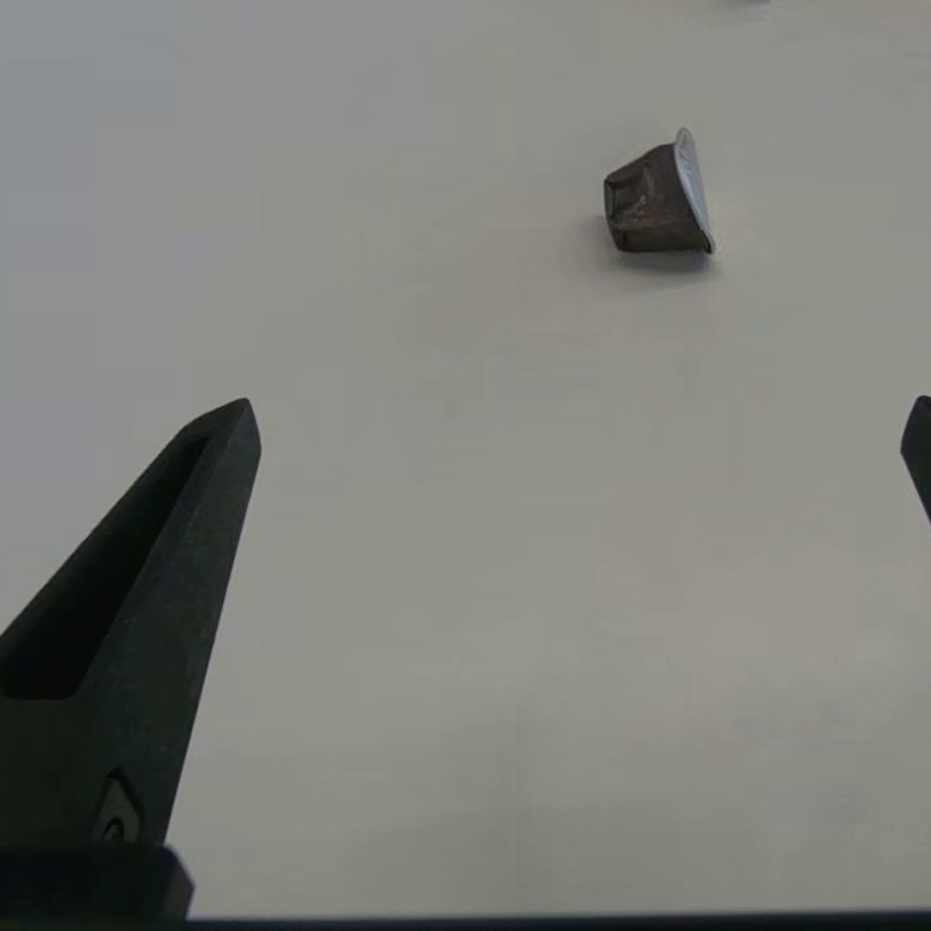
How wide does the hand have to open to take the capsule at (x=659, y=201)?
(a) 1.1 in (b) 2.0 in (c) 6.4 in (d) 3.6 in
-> a
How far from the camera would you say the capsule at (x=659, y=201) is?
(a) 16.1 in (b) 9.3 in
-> b
